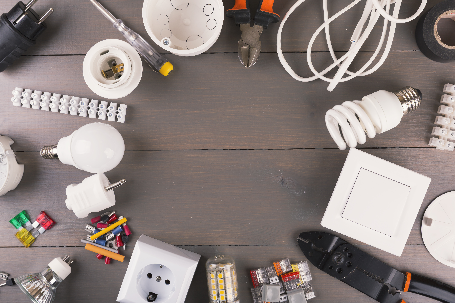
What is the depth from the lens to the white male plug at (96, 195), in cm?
47.9
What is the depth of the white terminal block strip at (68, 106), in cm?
49.8
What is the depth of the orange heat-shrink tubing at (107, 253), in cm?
49.6
